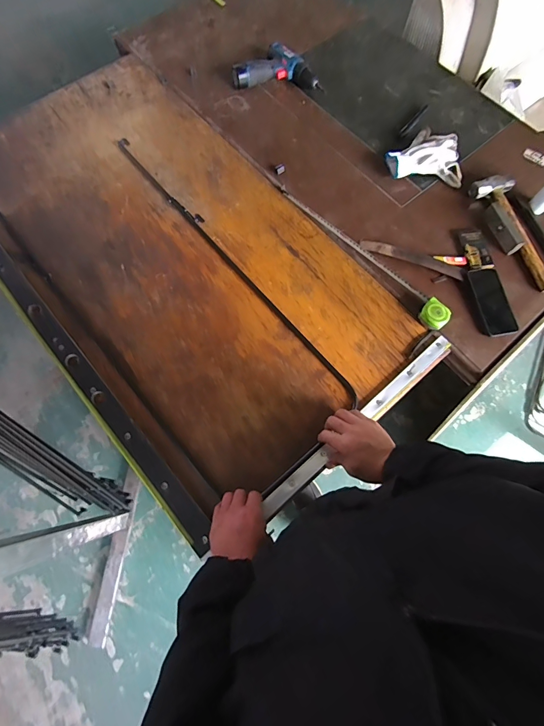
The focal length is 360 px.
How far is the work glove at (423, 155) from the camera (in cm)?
90.6
